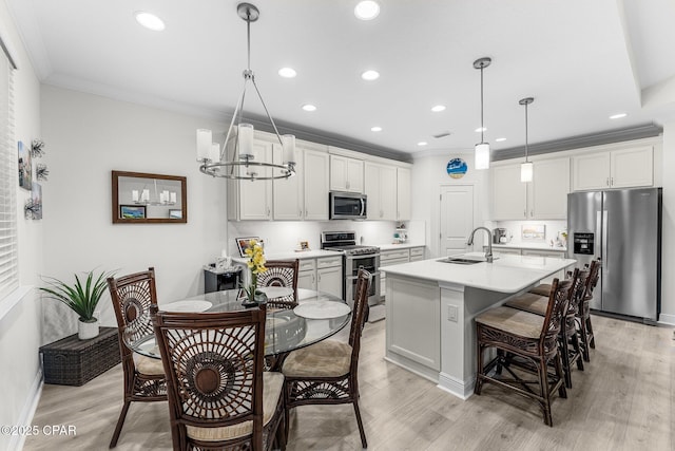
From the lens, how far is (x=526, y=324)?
7.38 feet

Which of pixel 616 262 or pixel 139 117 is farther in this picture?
pixel 616 262

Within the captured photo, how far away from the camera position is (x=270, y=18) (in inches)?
79.0

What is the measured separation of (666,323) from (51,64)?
7295 mm

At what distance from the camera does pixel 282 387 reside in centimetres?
169

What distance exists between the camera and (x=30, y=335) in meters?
2.33

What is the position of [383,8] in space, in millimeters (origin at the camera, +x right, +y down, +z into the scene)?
(290, -1365, 1920)

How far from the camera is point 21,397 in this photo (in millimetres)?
2018

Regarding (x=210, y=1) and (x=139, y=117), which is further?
(x=139, y=117)

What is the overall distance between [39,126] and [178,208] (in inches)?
53.5

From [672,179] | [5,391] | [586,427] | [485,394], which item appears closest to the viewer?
[5,391]

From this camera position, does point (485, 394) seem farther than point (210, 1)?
Yes

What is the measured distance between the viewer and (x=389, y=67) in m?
2.65

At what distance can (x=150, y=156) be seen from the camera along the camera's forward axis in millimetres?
3398

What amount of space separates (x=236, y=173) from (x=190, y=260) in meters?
1.19

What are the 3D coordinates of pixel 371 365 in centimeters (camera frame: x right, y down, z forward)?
(33, 134, 291)

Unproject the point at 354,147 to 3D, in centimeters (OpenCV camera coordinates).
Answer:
(31, -140, 545)

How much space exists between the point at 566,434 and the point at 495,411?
418 mm

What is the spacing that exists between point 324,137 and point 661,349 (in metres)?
4.86

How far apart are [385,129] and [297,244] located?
7.16ft

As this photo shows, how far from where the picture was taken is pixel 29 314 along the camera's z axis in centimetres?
231

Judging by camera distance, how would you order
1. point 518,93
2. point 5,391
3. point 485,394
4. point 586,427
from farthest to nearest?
point 518,93 → point 485,394 → point 586,427 → point 5,391

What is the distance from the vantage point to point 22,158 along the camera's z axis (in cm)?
215
